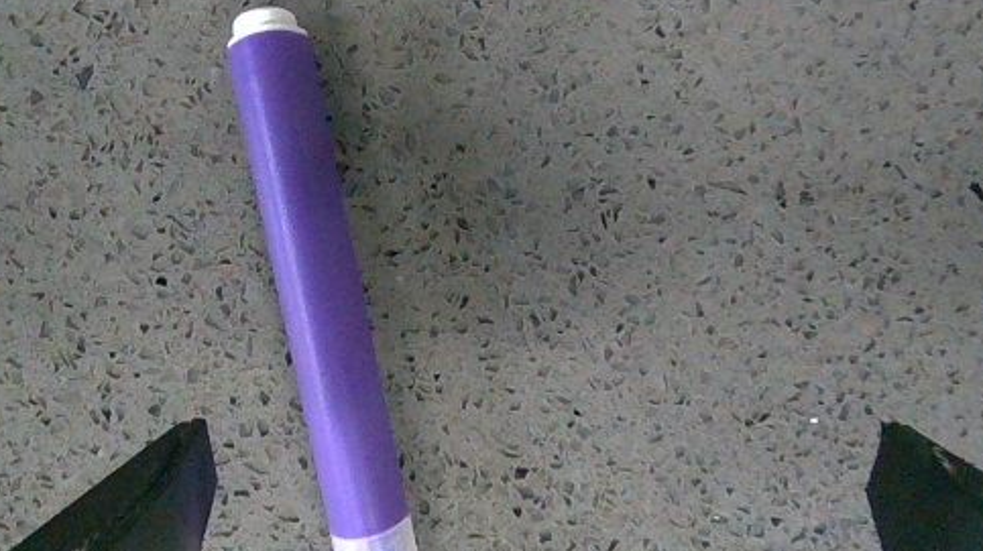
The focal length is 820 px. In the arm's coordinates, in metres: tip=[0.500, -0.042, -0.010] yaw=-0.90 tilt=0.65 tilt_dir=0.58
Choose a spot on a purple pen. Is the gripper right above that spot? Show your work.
Purple pen: at (271, 57)
Going straight down, the gripper lands at: (479, 430)
Offset right in the picture ≈ -0.041 m
Offset up in the picture ≈ 0.067 m
Picture right, in the arm's axes = (cos(yaw), sin(yaw)) = (cos(-0.90), sin(-0.90)) = (0.622, -0.783)
Picture up, in the arm's axes = (-sin(yaw), cos(yaw)) = (0.783, 0.622)
Move = offset right × picture right + offset up × picture up = -0.041 × (0.622, -0.783) + 0.067 × (0.783, 0.622) = (0.027, 0.074) m
Target = tip + move = (0.500, -0.042) + (0.027, 0.074) = (0.527, 0.032) m
Distance to move = √(0.027² + 0.074²) = 0.079 m
Lined up (within 0.02 m)? 0.079 ≥ 0.02, so no
